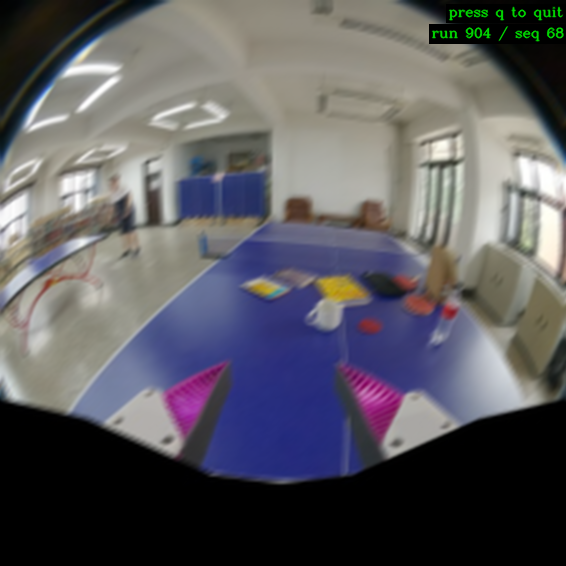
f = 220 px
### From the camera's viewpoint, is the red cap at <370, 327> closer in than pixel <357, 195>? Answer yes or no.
yes

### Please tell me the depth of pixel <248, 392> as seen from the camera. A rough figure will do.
52cm

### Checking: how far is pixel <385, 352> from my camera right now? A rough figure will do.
65cm

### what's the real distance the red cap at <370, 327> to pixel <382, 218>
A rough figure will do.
601cm

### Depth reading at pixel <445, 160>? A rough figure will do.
325cm

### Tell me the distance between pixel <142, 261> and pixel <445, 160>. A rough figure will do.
683cm

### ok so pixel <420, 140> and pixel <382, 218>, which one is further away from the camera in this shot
pixel <382, 218>

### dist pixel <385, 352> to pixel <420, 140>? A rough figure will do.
626cm

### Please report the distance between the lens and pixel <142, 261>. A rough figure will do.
376cm

